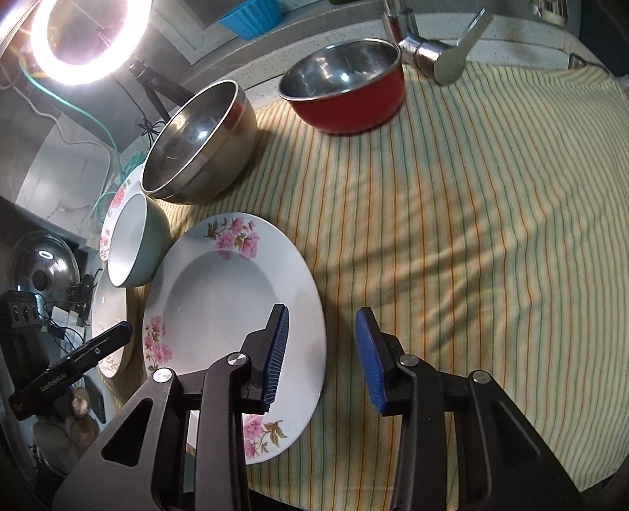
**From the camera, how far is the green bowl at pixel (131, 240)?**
25.4 centimeters.

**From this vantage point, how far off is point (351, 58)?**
18.3 centimeters.

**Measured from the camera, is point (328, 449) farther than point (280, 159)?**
Nope.

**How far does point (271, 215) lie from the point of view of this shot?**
20.5 centimeters.

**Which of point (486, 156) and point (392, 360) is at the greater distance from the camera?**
Point (486, 156).

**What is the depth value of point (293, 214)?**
19.7 centimeters.

